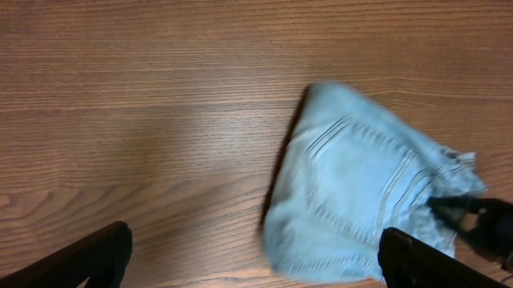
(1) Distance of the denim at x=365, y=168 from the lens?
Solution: About 35.6 cm from the camera.
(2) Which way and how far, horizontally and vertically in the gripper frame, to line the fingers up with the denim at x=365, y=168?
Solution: The gripper should go 14.9 cm right and 11.4 cm down.
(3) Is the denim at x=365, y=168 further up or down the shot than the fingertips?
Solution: The denim at x=365, y=168 is further up in the shot.
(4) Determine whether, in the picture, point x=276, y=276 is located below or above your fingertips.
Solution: Point x=276, y=276 appears below the fingertips in the picture.
